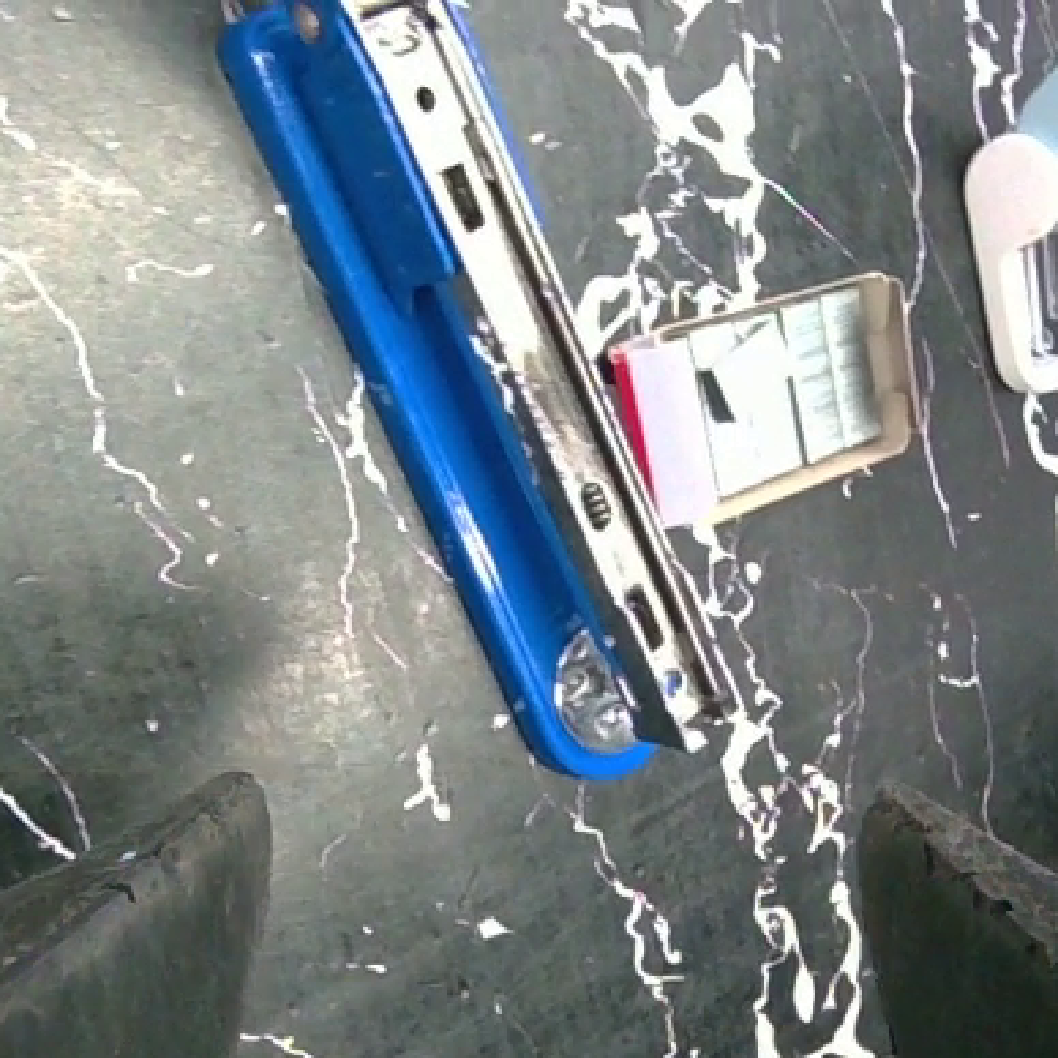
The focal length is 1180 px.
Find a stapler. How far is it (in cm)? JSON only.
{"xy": [355, 74], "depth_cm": 17.3}
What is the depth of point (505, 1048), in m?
0.247
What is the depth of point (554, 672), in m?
0.230
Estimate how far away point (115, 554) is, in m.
0.189
